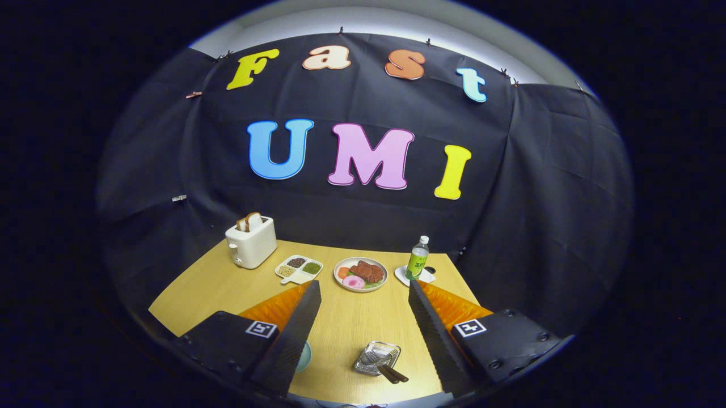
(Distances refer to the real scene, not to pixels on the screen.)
How far apart, point to point, are point (x=240, y=320) and point (x=277, y=212)? -> 81.6cm
What distance separates point (x=406, y=322) from point (x=226, y=153)? -> 109.0cm
What distance separates point (x=253, y=211) from the camera? -> 79.2cm
Is point (x=226, y=153) nearer the camera than point (x=240, y=320) is? -> No
Could you check which is nearer to the camera, point (x=277, y=212) or point (x=406, y=322)? -> Point (x=406, y=322)
Point (x=357, y=180) is how far from the camera? -> 74.8cm
Does point (x=418, y=254) lie beyond 100cm of the camera? -> No
Estimate, in the real 3D scene, the distance from point (x=253, y=211) to point (x=418, y=254). -> 77.3cm
